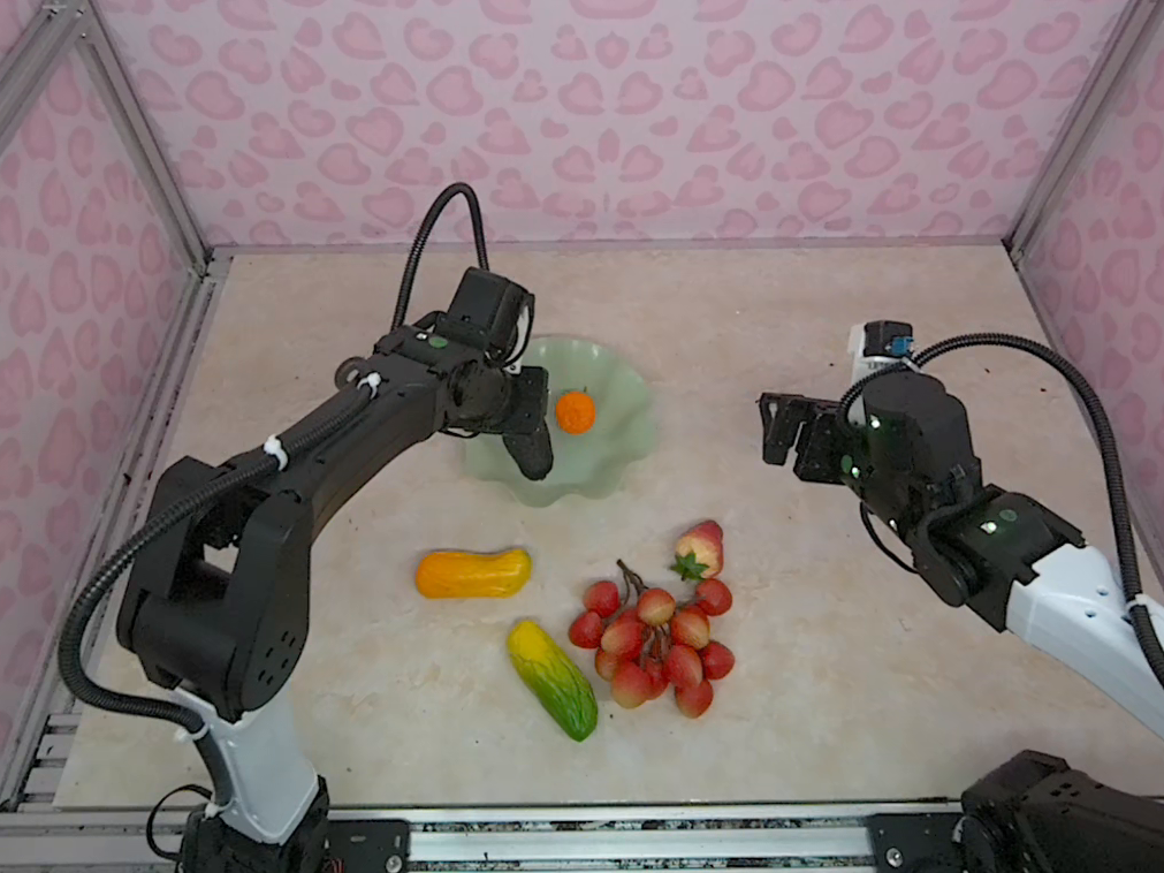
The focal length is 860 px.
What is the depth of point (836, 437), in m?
0.724
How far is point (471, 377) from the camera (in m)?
0.674
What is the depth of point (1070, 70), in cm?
105.8
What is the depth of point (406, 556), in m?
0.924
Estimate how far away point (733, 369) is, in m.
1.101
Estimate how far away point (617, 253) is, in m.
1.231
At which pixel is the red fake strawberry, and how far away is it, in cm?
(699, 549), 88.8 cm
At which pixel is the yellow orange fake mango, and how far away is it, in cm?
(501, 572), 88.8 cm
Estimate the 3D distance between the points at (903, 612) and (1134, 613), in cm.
42.2
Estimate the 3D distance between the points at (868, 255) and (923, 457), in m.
0.686
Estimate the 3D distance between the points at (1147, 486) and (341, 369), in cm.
95.4
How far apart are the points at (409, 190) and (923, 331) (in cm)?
72.2
